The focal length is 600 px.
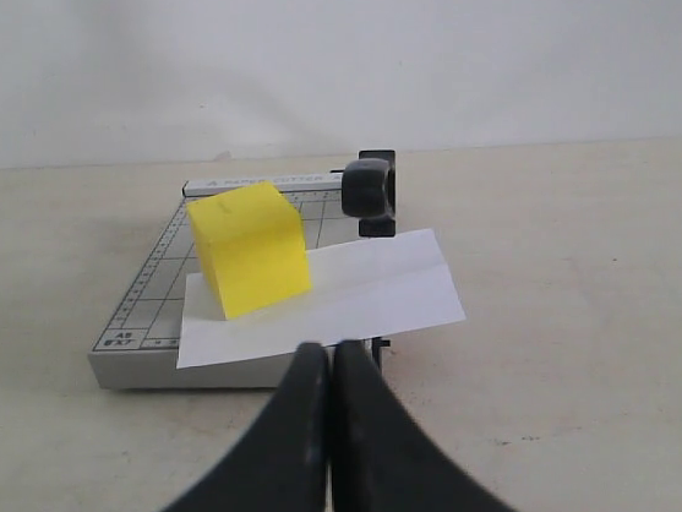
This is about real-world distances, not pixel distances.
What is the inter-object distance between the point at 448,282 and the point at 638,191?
0.27 metres

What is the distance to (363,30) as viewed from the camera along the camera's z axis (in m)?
0.60

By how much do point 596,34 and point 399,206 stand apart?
0.26m

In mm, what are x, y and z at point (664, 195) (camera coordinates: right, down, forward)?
(288, -55, 545)

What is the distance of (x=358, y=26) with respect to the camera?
59.9cm

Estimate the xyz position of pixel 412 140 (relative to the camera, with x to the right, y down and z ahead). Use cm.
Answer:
(7.9, -12.9, 66.8)

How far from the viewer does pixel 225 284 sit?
1.252 feet

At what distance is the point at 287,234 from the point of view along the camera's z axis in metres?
0.38

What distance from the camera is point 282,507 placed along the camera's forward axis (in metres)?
0.07

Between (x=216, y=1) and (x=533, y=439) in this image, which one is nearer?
(x=533, y=439)

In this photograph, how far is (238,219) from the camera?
38.2 cm

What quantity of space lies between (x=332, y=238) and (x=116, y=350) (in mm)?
175

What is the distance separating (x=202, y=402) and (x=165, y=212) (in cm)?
27.3

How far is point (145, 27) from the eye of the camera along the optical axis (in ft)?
2.03

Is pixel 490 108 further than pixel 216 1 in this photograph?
Yes

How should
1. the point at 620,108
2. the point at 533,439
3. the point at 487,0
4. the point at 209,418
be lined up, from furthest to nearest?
the point at 620,108 > the point at 487,0 > the point at 209,418 > the point at 533,439

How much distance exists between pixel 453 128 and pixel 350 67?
0.13 metres

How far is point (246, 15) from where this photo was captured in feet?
1.98

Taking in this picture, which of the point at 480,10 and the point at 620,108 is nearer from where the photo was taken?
the point at 480,10

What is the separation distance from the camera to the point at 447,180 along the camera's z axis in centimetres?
61.0

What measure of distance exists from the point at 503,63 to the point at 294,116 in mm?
228

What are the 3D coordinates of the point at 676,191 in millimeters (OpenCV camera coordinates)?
(302, -58, 549)

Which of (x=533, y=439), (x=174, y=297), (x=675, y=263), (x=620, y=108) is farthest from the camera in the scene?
(x=620, y=108)
